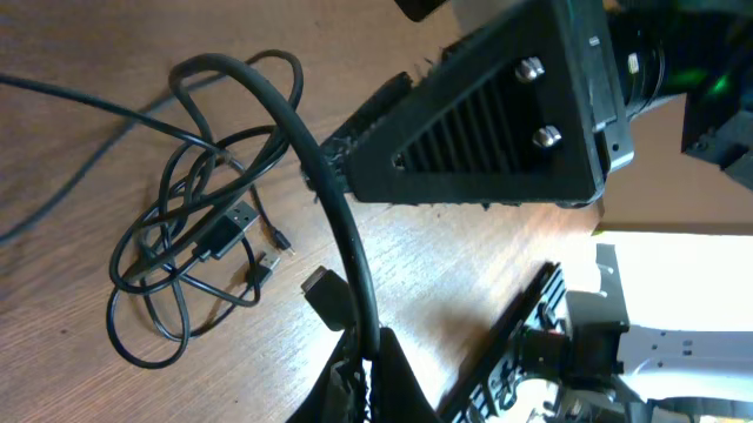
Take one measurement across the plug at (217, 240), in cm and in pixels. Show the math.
True span ≈ 5.3 cm
Edges: (200, 258), (251, 207)
Span in the image = √((251 − 200)² + (258 − 207)²) = 72 px
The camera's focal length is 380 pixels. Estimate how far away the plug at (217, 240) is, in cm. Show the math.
Depth = focal length × true span ÷ span in the image = 380 × 5.3 ÷ 72 = 28.0 cm
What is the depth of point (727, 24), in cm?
17.5
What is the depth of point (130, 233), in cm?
24.1
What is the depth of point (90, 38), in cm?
23.2
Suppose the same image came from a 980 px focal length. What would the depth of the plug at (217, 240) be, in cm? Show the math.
Depth = focal length × true span ÷ span in the image = 980 × 5.3 ÷ 72 = 72.1 cm
